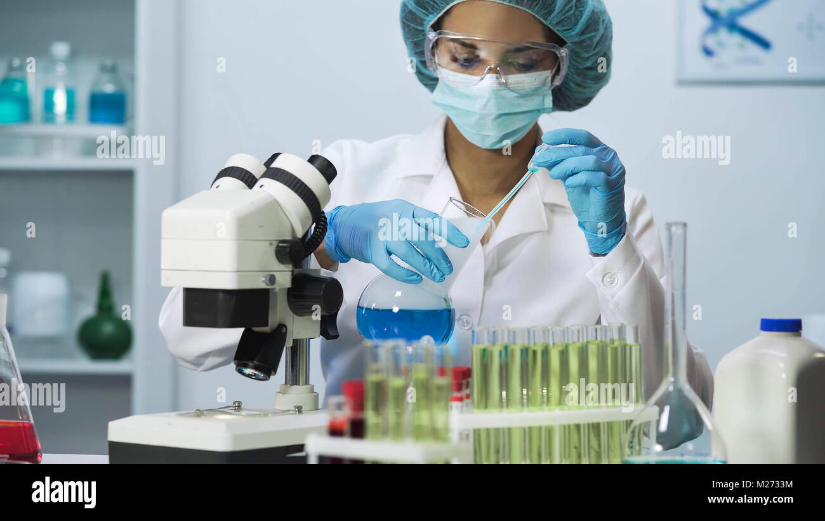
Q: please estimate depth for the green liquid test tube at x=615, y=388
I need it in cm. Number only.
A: 105.4
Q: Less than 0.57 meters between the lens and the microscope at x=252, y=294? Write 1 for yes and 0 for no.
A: 0
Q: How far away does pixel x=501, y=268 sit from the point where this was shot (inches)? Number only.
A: 62.9
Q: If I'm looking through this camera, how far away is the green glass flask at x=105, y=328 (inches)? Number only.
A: 83.3
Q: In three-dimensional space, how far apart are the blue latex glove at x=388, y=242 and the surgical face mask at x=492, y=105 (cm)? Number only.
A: 31.3
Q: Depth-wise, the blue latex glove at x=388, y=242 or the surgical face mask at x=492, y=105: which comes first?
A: blue latex glove
